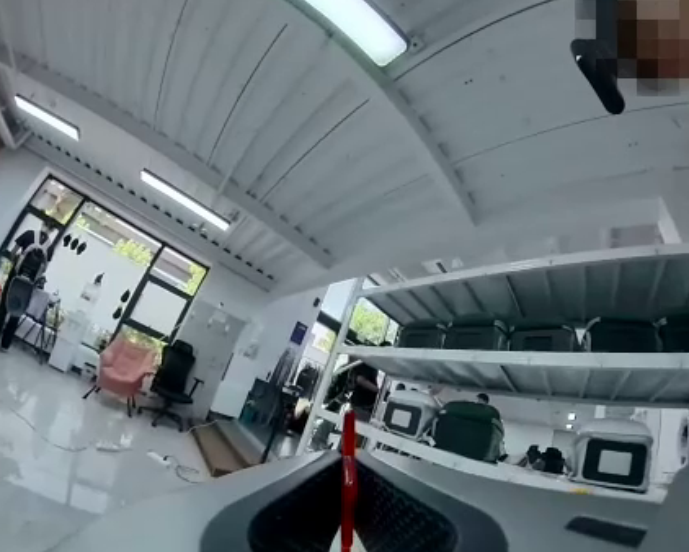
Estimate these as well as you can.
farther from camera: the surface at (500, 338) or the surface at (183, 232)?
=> The surface at (183, 232), I'd say.
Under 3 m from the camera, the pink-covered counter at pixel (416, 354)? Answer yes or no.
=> I don't see a pink-covered counter.
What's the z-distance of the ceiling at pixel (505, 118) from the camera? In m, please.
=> That's 1.32 m.
